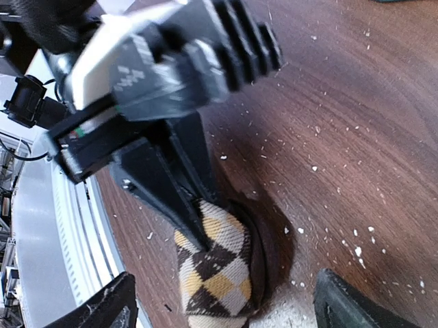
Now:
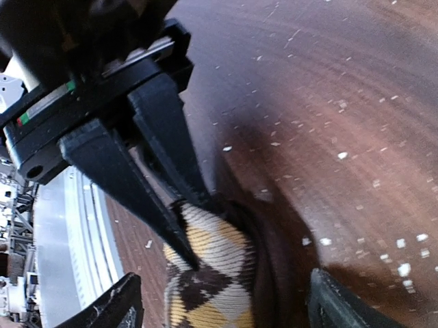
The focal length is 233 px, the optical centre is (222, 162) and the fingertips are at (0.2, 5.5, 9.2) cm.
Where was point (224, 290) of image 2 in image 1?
[230, 263]
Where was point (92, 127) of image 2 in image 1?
[140, 143]
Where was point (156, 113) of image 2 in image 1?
[186, 134]
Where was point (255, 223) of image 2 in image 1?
[250, 216]
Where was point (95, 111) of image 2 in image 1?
[142, 130]
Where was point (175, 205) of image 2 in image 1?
[194, 201]
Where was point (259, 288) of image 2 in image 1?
[254, 262]
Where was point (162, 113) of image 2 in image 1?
[190, 134]
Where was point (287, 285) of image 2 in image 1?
[274, 260]
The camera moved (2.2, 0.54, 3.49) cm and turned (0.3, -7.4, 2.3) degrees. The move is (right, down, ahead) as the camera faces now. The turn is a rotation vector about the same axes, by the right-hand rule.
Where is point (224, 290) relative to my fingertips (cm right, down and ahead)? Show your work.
In image 1: (230, 263)
Lens distortion: noticeable, but triangulation still works here
Corrected for the turn = (230, 263) rotated by (-0.3, 7.4, -2.3) degrees = (265, 265)
Shift in x = 265 - 224 = 41 px
Pixels from centre = 265 - 222 = 43 px
Depth = (focal length × move right - pixels from centre × move ahead) / shift = (233 × 2.2 - 43 × 3.49) / 41 = (512.6 - 150.07) / 41 = 362.53 / 41 = 8.8 cm
Right of the camera ≈ 0.1 cm
Down from the camera ≈ 5.4 cm
Offset = (right, down, depth) - fingertips = (0.1, 5.4, 8.8) - (0.2, 5.5, 9.2) = (-0.1, -0.1, -0.4) cm
Between the fingers? yes
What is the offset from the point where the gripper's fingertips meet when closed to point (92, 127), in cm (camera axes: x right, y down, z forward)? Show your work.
In image 1: (140, 143)
Lens distortion: too large to triangulate
Depth ≈ 7.3 cm
Right of the camera ≈ -4.6 cm
Down from the camera ≈ -1.2 cm
Offset = (right, down, depth) - fingertips = (-4.6, -1.2, 7.3) - (0.2, 5.5, 9.2) = (-4.8, -6.7, -1.9) cm
Between the fingers? no
